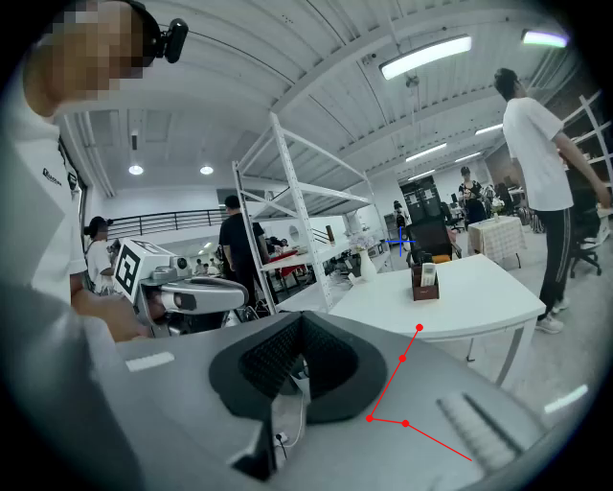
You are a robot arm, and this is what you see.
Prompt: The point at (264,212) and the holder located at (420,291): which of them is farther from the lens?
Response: The point at (264,212).

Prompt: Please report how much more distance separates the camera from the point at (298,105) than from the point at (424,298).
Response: 1.09 m.

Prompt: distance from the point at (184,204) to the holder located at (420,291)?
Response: 6.61 m.

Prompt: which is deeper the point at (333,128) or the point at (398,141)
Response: The point at (398,141).

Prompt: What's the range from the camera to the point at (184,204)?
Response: 4.50 m.

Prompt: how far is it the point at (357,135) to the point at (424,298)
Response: 3.19 m.

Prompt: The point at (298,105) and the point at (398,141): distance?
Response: 2.85 m.

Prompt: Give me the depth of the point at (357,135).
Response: 2.48 m.

